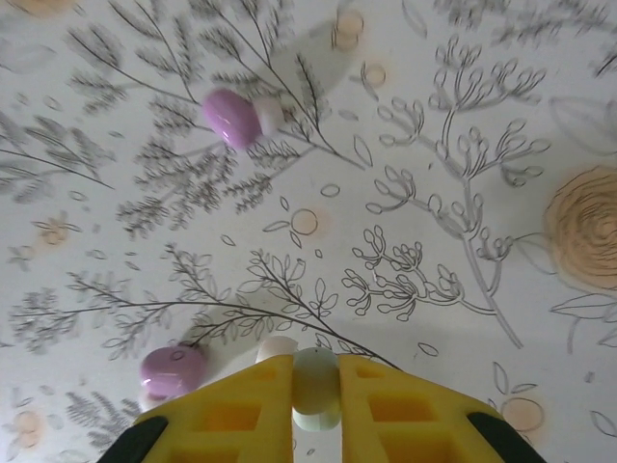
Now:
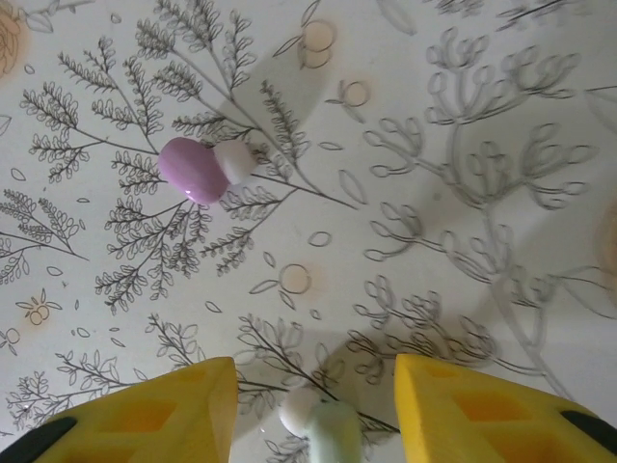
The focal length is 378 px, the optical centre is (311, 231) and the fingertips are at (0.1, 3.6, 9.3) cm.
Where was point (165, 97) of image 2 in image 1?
[208, 54]
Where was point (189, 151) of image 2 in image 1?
[233, 101]
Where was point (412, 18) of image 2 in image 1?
[426, 24]
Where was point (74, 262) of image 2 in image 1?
[99, 190]
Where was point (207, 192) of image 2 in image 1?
[245, 137]
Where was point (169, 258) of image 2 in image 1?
[192, 194]
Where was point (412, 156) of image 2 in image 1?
[414, 132]
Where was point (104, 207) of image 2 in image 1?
[136, 143]
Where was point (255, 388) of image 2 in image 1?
[257, 313]
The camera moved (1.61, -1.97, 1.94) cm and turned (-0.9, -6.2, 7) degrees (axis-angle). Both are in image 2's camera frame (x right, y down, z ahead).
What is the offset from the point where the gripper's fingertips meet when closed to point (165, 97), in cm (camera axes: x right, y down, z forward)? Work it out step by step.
Same point in image 1: (208, 54)
Lens distortion: small
Without the rotation = (208, 54) rotated by (0.9, 6.2, -7) degrees = (230, 63)
Shift in x = 230 − 165 = 65 px
Pixels from centre = 230 − 311 = -81 px
Depth = (focal length × move right − pixels from centre × move ahead) ÷ shift = (378 × 1.61 − (-81) × 1.94) ÷ 65 = (608.58 − (-157.14)) ÷ 65 = 765.72 ÷ 65 = 11.8 cm
Right of the camera = (x − centre x) × depth ÷ focal length = (165 − 311) × 11.8 ÷ 378 = -4.6 cm
Down from the camera = (y − centre y) × depth ÷ focal length = (97 − 231) × 11.8 ÷ 378 = -4.2 cm
Offset = (right, down, depth) − fingertips = (-4.6, -4.2, 11.8) − (0.1, 3.6, 9.3) = (-4.7, -7.8, 2.5) cm
Between the fingers? no
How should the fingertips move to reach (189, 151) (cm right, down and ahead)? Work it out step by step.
Same point in image 1: (233, 101)
Lens distortion: small
Without the rotation = (233, 101) rotated by (0.9, 6.2, -7) degrees = (259, 105)
Shift in x = 259 − 189 = 70 px
Pixels from centre = 259 − 311 = -52 px
Depth = (focal length × move right − pixels from centre × move ahead) ÷ shift = (378 × 1.61 − (-52) × 1.94) ÷ 70 = (608.58 − (-100.88)) ÷ 70 = 709.46 ÷ 70 = 10.1 cm
Right of the camera = (x − centre x) × depth ÷ focal length = (189 − 311) × 10.1 ÷ 378 = -3.3 cm
Down from the camera = (y − centre y) × depth ÷ focal length = (151 − 231) × 10.1 ÷ 378 = -2.1 cm
Offset = (right, down, depth) − fingertips = (-3.3, -2.1, 10.1) − (0.1, 3.6, 9.3) = (-3.4, -5.7, 0.8) cm
Between the fingers? no
